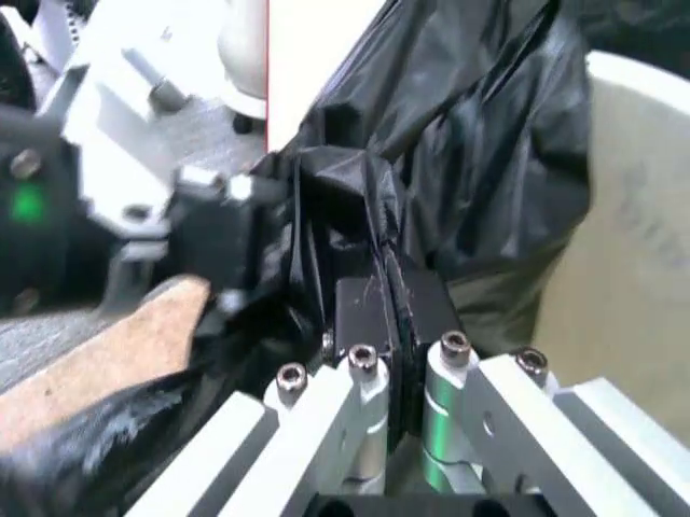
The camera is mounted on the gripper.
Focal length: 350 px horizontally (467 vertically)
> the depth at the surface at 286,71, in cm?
65cm.
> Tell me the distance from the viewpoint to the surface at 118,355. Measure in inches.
22in.
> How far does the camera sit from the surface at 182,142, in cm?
103cm.
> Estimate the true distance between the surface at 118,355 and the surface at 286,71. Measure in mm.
466mm.
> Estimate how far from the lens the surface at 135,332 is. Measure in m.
0.59m.
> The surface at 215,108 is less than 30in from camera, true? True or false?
False.
